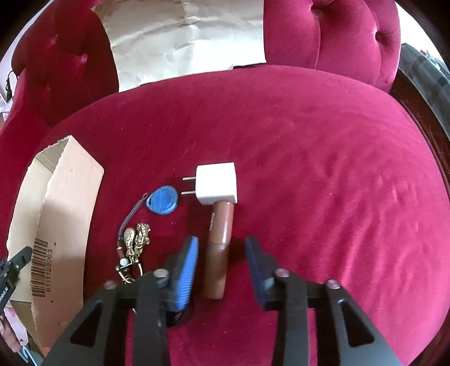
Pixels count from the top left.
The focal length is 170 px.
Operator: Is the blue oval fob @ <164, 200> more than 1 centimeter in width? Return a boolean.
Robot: True
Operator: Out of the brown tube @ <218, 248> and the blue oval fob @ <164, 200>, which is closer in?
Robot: The brown tube
